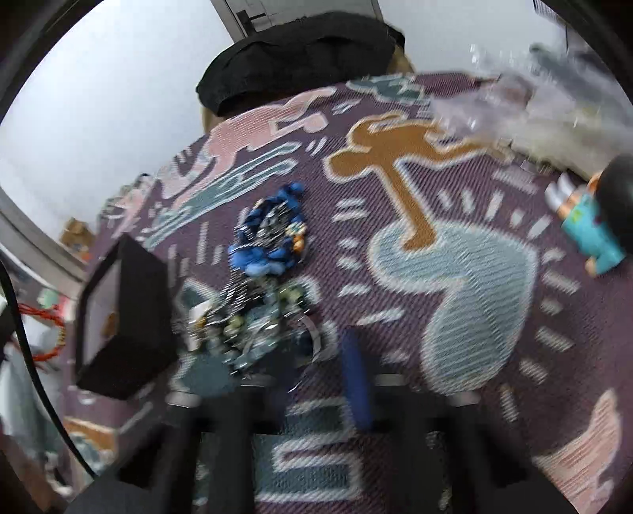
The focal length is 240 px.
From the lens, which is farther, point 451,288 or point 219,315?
point 219,315

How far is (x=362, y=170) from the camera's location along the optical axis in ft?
0.642

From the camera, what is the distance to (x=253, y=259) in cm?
14.3

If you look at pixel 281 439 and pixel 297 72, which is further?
pixel 297 72

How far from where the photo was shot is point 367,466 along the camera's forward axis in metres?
0.090

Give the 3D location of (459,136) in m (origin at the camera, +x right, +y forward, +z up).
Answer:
(0.137, 0.183, 0.134)

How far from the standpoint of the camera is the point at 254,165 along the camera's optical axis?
25.8cm

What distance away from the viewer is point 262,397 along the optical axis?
76 mm

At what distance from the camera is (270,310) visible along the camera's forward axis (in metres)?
0.153

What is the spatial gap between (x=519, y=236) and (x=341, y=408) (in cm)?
15.5

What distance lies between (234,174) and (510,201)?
28.5cm

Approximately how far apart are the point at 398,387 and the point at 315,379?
0.058 m

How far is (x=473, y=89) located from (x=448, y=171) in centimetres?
22.4

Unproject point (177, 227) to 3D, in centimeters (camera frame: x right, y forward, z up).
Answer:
(-17.0, 25.0, 5.3)

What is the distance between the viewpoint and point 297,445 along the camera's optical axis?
10.7cm

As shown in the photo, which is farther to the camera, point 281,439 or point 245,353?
point 245,353

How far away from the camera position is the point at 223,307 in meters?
0.162
